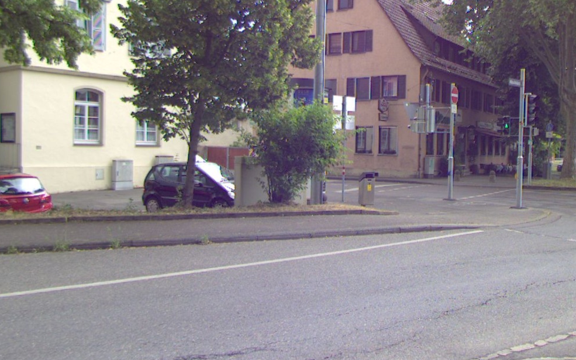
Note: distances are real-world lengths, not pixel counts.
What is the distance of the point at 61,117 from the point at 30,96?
1.35 metres

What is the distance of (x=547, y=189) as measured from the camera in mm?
24062

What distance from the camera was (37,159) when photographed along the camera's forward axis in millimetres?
22642

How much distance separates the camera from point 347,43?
35546mm

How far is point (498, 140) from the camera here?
46368mm

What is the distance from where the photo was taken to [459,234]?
414 inches

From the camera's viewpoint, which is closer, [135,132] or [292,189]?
[292,189]

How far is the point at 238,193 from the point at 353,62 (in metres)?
22.5

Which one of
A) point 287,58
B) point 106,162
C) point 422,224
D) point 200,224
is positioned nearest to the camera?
point 200,224

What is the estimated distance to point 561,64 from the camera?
30.8m

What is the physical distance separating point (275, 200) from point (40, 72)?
13.6 meters

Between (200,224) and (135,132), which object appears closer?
(200,224)

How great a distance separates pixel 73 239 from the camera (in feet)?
28.5

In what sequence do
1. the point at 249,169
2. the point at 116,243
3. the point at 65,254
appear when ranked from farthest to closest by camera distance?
the point at 249,169, the point at 116,243, the point at 65,254

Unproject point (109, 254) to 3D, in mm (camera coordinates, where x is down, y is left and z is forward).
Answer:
(973, 2420, 8135)

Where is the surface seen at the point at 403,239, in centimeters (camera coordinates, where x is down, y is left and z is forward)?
(100, -201, 991)

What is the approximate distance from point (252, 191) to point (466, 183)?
14940 millimetres

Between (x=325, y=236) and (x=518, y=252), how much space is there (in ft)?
10.5

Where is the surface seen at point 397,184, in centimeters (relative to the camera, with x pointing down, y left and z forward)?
(21, -505, 2601)

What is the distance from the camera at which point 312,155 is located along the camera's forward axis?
12958 millimetres

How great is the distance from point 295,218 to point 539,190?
16026mm

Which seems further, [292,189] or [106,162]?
[106,162]

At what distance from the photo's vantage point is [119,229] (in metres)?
9.41
